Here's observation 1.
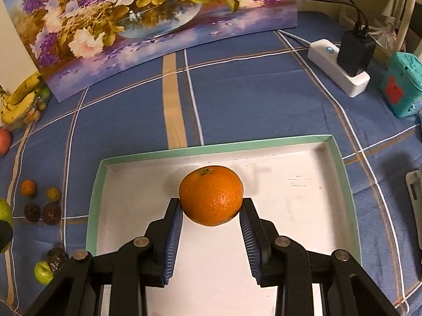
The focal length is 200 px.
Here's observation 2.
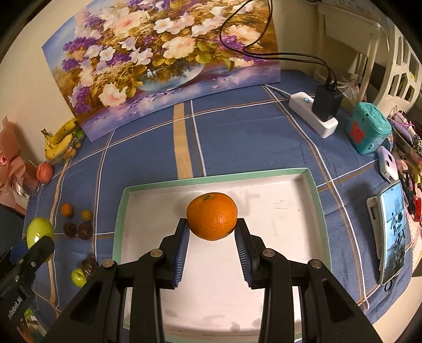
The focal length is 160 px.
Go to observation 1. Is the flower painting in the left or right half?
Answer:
left
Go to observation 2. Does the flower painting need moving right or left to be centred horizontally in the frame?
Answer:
right
